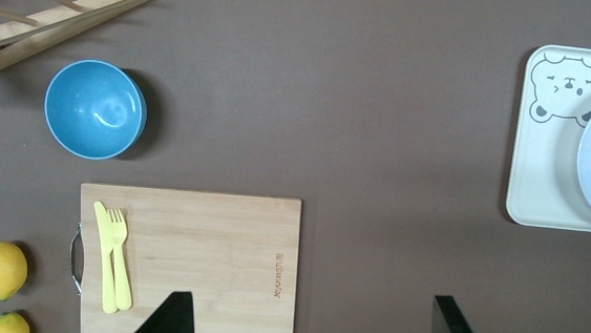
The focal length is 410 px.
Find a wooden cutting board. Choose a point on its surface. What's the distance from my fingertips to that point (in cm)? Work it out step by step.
Where the fingertips would meet: pixel (313, 318), depth ≈ 16.4 cm
Wooden cutting board: pixel (223, 248), depth ≈ 61.0 cm
Ahead = object depth − fingertip depth = 61.0 − 16.4 = 44.6 cm
Right of the fingertips ≈ -16.4 cm
Down from the fingertips ≈ 6.4 cm
Straight-line distance = √(ahead² + right² + down²) = √(44.6² + (-16.4)² + 6.4²) = 47.9 cm
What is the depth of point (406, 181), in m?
0.61
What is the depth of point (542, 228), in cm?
61.6
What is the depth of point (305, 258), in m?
0.62
